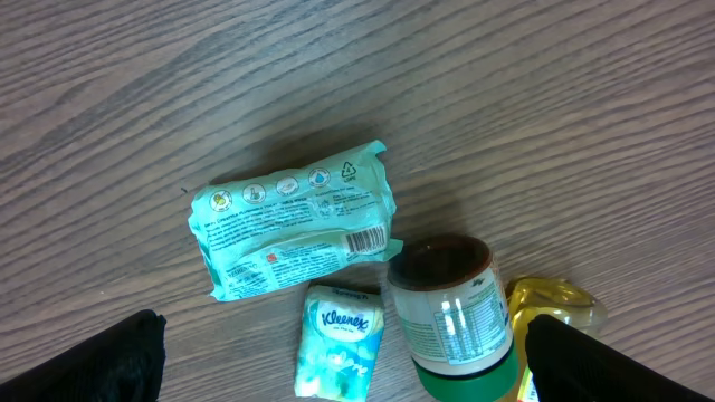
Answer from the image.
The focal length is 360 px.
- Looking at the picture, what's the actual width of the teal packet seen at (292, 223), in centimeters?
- 7.0 cm.
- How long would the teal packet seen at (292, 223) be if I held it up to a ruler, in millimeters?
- 120 mm.
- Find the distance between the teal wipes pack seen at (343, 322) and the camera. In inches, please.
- 9.1 in.
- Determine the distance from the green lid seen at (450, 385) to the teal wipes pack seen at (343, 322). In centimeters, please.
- 7.3 cm.
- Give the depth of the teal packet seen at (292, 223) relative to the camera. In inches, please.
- 8.5 in.
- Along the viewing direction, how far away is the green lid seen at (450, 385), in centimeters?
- 21.0 cm.
